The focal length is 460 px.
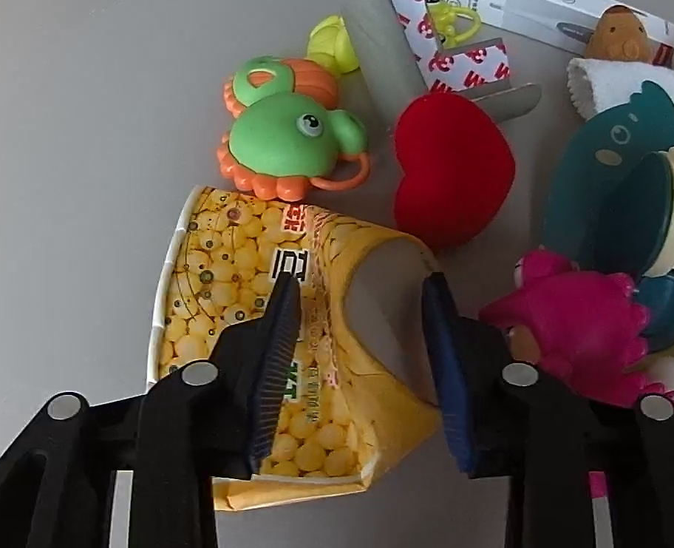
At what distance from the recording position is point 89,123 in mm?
193

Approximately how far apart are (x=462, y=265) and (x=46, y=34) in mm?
295

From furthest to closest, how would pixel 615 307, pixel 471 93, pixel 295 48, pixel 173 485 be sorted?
pixel 295 48 > pixel 471 93 > pixel 615 307 > pixel 173 485

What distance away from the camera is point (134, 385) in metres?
0.134

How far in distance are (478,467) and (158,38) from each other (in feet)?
0.850

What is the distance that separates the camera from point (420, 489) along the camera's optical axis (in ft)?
0.379

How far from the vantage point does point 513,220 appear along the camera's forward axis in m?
0.151

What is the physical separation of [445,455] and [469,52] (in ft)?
0.468

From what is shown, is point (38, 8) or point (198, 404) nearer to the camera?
point (198, 404)

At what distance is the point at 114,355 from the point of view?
13.9 cm

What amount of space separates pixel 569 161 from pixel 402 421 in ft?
0.339

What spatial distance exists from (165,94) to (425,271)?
0.158 meters

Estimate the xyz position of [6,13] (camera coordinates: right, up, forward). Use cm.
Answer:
(-21.3, 14.7, 19.4)

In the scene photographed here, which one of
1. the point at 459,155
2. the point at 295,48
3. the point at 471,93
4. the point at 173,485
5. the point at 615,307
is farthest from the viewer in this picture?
the point at 295,48

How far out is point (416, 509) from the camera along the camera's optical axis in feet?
0.369

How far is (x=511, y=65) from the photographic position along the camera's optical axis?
0.626 ft

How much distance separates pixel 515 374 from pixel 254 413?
0.156ft

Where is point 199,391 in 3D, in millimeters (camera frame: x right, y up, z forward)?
(-25, -22, 78)

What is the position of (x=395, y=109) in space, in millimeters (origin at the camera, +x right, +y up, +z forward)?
(20, 56, 148)

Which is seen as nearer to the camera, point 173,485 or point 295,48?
point 173,485

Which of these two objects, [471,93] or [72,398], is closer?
[72,398]

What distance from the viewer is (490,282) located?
14.2cm

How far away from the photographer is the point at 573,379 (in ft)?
0.306
